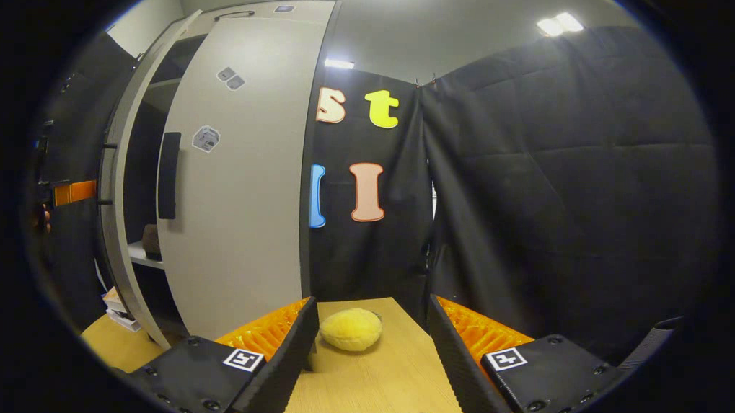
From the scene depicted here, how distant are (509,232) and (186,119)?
996 mm

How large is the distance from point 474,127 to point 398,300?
3.381 feet

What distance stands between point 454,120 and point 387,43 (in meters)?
0.858

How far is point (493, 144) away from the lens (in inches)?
30.36

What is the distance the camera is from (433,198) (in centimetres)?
115.8

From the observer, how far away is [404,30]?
3.618 ft

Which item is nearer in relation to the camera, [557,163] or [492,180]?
[557,163]

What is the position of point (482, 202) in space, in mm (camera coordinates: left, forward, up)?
(-453, 834, 15)

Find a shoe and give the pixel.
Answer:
(151, 240)

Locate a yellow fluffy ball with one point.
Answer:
[351, 330]

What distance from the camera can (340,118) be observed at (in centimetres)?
108.0

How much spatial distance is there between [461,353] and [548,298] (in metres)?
0.811

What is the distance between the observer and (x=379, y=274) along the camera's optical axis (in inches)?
43.49

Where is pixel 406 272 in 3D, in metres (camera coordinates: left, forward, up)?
(-0.200, 1.138, -0.385)

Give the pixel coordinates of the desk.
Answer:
[357, 386]

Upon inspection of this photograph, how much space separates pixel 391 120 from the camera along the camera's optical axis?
3.803 ft

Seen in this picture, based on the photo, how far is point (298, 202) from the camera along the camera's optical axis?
38.8 centimetres

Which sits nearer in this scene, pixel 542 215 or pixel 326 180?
pixel 542 215

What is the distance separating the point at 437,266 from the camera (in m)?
1.051
